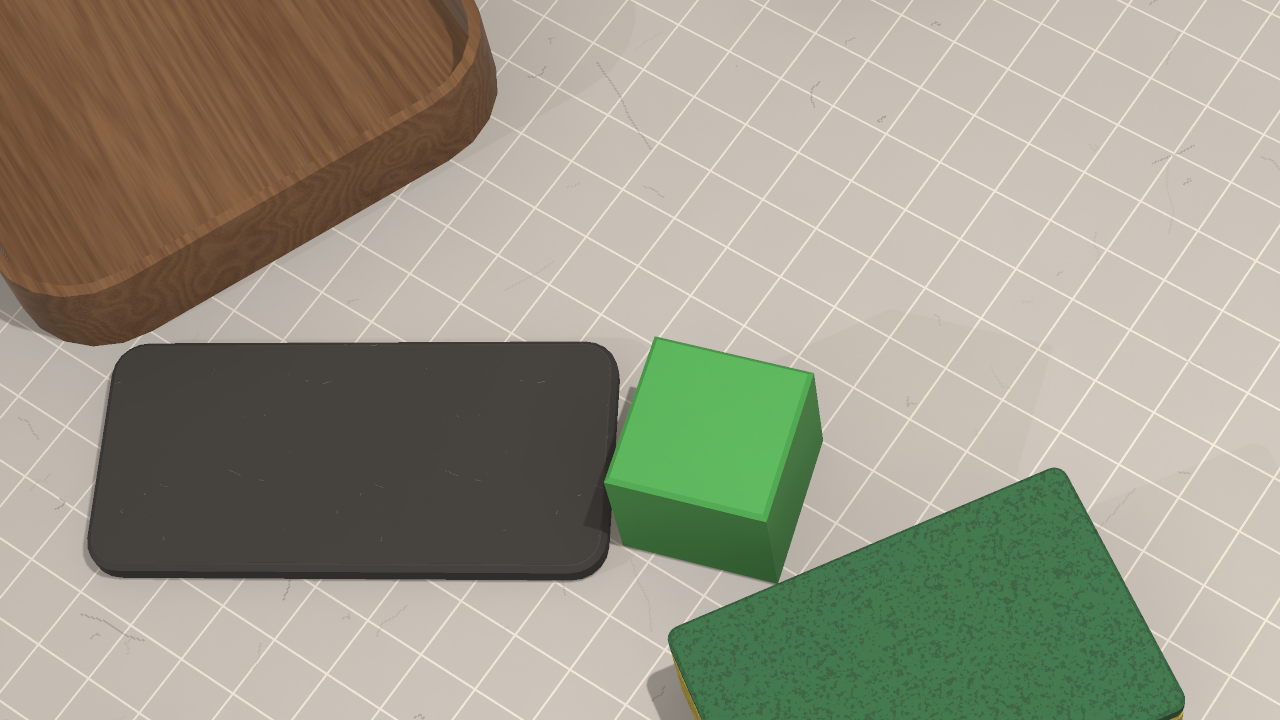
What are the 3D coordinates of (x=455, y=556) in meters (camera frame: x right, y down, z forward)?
(-0.050, 0.054, 0.780)

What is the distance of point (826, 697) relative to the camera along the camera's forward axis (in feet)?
2.362

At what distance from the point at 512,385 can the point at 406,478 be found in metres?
0.040

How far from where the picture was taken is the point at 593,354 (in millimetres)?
803

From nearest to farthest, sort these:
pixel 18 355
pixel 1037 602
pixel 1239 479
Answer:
pixel 1037 602
pixel 1239 479
pixel 18 355

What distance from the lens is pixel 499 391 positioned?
0.802m

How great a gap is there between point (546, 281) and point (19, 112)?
6.90 inches

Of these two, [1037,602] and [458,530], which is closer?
[1037,602]

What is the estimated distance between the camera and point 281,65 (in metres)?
0.866

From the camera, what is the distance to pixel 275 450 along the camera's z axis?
801mm

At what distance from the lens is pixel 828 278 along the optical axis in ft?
2.674

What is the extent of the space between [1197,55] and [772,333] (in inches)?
5.95

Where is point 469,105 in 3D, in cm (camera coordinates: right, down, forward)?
(-5.0, -7.4, 83.6)

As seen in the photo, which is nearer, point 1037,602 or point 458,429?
point 1037,602

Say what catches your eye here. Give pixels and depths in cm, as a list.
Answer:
- cube [715,459]: 74.5 cm

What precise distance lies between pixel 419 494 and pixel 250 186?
0.119m

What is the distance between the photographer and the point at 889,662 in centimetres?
72.2

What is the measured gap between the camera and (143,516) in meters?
0.797
